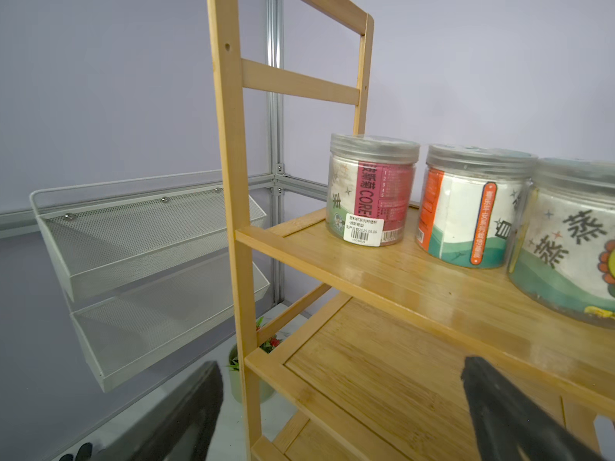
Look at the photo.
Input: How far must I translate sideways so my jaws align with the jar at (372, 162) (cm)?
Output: right by 2.4
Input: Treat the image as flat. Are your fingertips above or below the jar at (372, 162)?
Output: below
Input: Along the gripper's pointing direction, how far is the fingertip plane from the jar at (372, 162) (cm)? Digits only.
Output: 14.7
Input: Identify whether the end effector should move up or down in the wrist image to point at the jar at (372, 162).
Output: up
